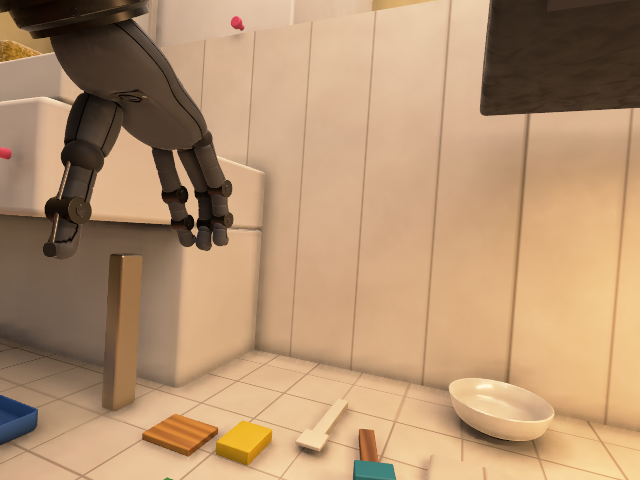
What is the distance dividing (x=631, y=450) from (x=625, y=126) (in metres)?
0.511

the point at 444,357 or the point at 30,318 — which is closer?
the point at 444,357

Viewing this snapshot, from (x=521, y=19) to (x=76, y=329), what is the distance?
2.904ft

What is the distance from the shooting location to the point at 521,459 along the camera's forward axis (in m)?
0.497

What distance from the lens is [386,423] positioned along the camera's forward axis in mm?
569

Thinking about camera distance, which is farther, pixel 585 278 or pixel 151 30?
pixel 151 30

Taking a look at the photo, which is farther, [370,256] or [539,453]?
[370,256]

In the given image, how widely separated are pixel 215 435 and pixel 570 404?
59.8 cm

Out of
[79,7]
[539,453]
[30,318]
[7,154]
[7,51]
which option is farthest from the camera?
[30,318]

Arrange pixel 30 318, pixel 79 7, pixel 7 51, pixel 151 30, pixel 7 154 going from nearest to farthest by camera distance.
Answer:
1. pixel 79 7
2. pixel 7 154
3. pixel 7 51
4. pixel 30 318
5. pixel 151 30

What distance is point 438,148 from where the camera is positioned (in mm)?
715

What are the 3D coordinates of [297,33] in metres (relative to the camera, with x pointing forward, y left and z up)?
(0.831, 0.052, 0.477)

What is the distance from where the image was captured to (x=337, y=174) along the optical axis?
794 millimetres

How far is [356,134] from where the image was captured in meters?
0.778

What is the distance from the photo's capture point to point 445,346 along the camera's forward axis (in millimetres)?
708

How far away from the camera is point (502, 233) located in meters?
0.672

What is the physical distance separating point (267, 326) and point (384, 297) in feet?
0.961

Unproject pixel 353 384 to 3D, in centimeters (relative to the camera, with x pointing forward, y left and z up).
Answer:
(70.8, -6.6, -28.4)

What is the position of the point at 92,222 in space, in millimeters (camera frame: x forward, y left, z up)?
(724, 457, 35)

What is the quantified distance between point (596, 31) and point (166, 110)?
392 millimetres

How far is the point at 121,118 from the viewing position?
0.203m

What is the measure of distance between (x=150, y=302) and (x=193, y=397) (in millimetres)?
188

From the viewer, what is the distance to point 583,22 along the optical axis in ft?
1.072
